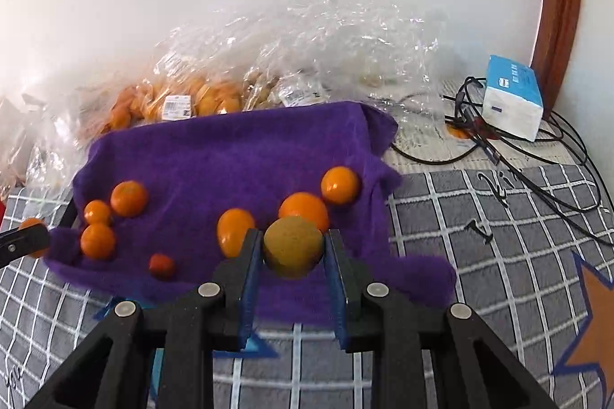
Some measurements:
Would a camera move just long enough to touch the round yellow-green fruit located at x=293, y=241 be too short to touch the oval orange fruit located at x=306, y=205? yes
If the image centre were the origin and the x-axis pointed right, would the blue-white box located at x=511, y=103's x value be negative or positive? positive
